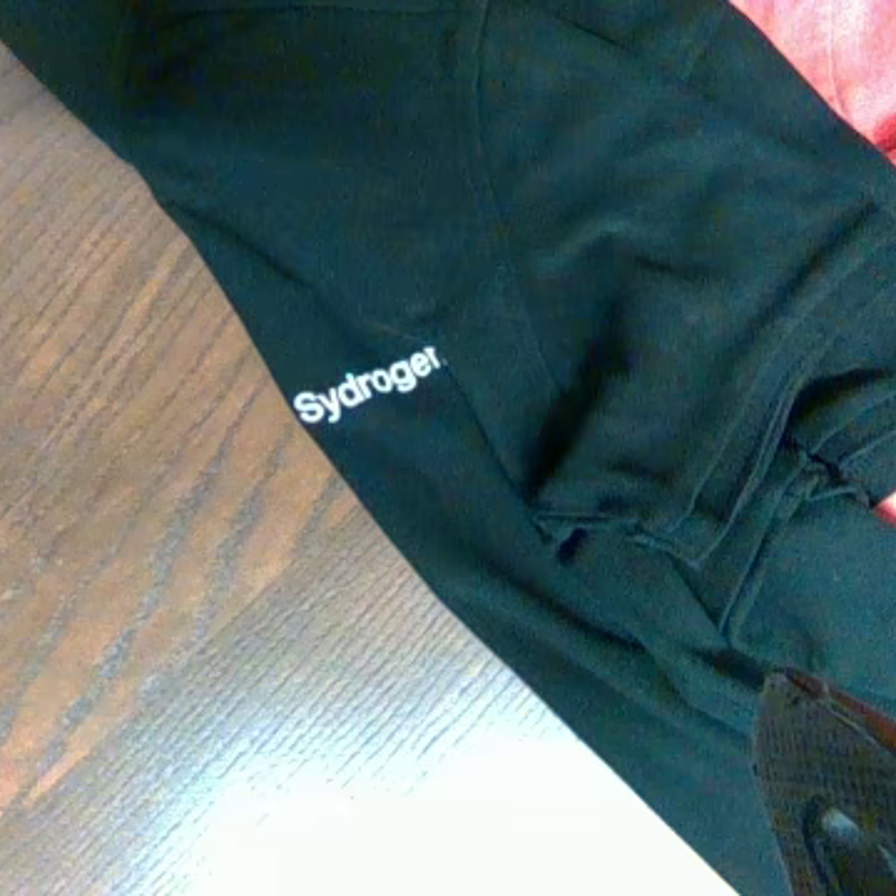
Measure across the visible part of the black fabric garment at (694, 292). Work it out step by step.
Physical size ≈ 22.2 cm
Edges: (420, 571), (852, 133)
Apparent size = √((852 - 420)² + (571 - 133)²) = 615 px
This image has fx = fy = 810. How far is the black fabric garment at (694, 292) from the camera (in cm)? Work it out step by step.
Depth = focal length · physical size / apparent size = 810 · 22.2 / 615 = 29.2 cm
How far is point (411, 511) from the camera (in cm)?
30.5
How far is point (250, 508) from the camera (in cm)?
31.0
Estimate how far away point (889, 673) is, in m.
0.290
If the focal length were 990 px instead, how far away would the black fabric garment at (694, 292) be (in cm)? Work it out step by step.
Depth = focal length · physical size / apparent size = 990 · 22.2 / 615 = 35.7 cm
